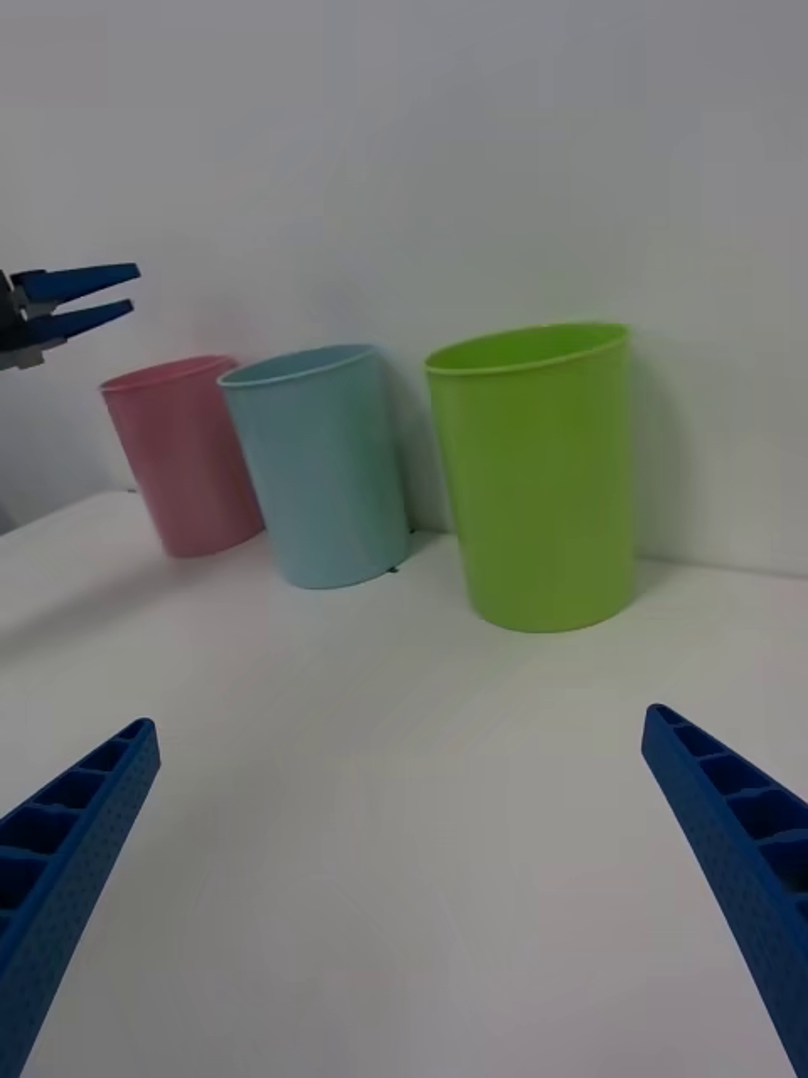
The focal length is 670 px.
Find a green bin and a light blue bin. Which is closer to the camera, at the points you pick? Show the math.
Green bin: pixel (534, 450), depth ≈ 45.5 cm
Light blue bin: pixel (318, 447), depth ≈ 59.7 cm
Comparison: 45.5 < 59.7
Closer: green bin
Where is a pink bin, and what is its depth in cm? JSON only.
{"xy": [177, 435], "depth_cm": 73.3}
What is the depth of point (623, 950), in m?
0.31
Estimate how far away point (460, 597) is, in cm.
61.5
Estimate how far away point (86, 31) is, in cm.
67.8
